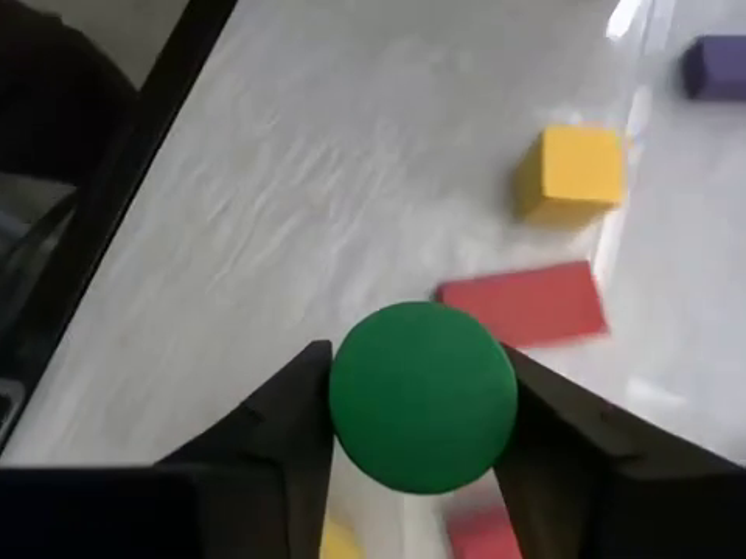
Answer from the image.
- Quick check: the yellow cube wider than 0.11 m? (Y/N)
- N
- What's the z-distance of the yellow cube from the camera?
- 0.189 m
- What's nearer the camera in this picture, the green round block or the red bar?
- The green round block
